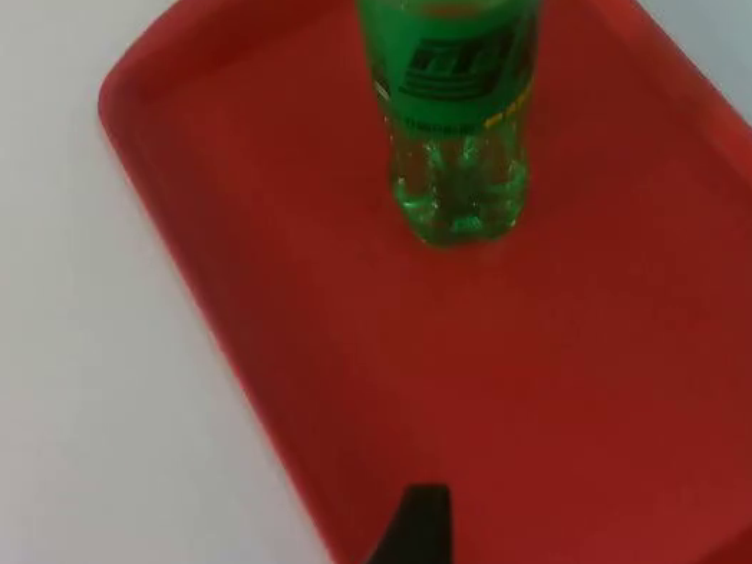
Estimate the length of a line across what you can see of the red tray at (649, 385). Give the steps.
Real size: about 26.0 cm
Edges: (298, 486), (725, 104)
Size in the image = sqrt((725 - 298)^2 + (486 - 104)^2) = 573 px
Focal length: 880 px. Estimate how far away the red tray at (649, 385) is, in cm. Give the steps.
Distance from the camera = focal length * real size / size in the image = 880 * 26.0 / 573 = 39.9 cm
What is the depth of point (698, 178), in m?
0.412
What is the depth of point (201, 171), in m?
0.422
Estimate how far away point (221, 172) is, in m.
0.421
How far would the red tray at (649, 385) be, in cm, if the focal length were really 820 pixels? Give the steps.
Distance from the camera = focal length * real size / size in the image = 820 * 26.0 / 573 = 37.2 cm
